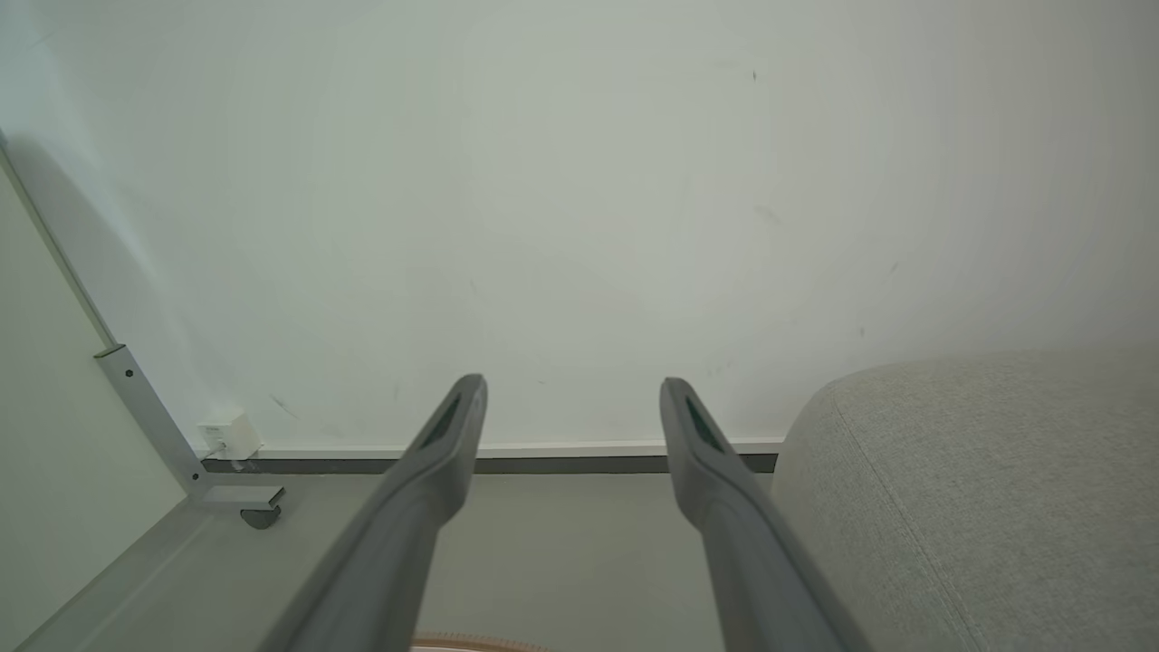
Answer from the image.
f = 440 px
I'd like the distance from the camera to the grey seat at [967, 474].
0.273 meters or so.
If you stretched a string from the grey seat at [967, 474] straight to the grey bracket at [779, 608], how long would it be?
That's roughly 0.310 meters.
How wide is the small white box at [231, 436], for grasping purposes?
My estimate is 0.096 meters.
The small white box at [231, 436] is how far from the camera?
Its depth is about 0.877 meters.
